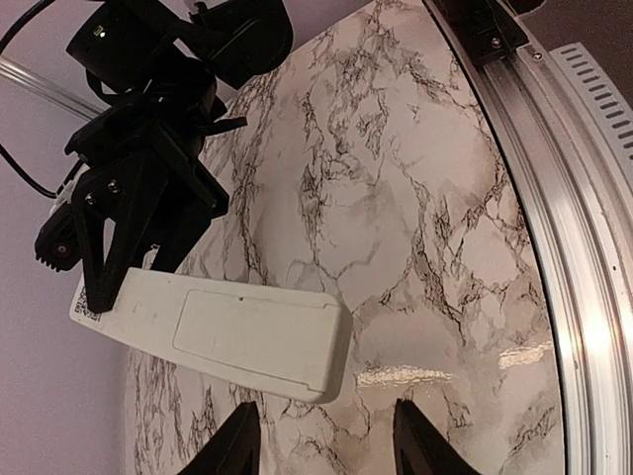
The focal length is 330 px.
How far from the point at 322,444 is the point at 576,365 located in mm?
218

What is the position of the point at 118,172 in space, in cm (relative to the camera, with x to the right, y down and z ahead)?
(-10.5, -3.7, 14.7)

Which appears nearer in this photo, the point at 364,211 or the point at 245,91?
the point at 364,211

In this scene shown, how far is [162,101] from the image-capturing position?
182 millimetres

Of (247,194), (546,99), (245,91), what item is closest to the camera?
(546,99)

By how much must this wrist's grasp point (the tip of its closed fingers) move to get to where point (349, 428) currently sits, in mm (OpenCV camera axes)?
(22, 105, 163)

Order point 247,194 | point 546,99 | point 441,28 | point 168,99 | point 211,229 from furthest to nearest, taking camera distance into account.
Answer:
point 211,229, point 247,194, point 441,28, point 546,99, point 168,99

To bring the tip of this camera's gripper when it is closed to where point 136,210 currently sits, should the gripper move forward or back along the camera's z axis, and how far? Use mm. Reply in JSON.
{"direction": "forward", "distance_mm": 49}

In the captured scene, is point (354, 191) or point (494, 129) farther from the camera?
point (354, 191)

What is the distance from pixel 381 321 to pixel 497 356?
10.2cm

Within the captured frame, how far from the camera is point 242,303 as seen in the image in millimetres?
110

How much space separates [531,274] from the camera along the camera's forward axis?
0.208 meters

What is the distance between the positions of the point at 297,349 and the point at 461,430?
7.12 inches

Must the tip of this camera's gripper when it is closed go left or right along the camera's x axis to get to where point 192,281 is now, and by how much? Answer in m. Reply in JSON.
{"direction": "left", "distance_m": 0.051}

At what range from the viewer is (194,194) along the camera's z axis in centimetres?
17.9

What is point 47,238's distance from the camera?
0.179 meters

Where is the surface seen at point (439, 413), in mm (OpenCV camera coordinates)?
(87, 125, 216)

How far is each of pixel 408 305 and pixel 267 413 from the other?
7.38 inches

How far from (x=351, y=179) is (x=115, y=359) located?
610mm

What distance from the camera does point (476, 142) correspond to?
0.269 metres

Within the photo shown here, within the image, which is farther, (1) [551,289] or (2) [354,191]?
(2) [354,191]

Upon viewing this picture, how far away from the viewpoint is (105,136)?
0.143m

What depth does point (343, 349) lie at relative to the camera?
0.324ft

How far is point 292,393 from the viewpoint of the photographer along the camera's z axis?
93 mm

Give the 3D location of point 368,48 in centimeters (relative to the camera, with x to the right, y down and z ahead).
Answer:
(6.5, -27.4, 41.2)

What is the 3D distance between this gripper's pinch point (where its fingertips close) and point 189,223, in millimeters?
134

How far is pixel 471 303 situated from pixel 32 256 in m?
0.742
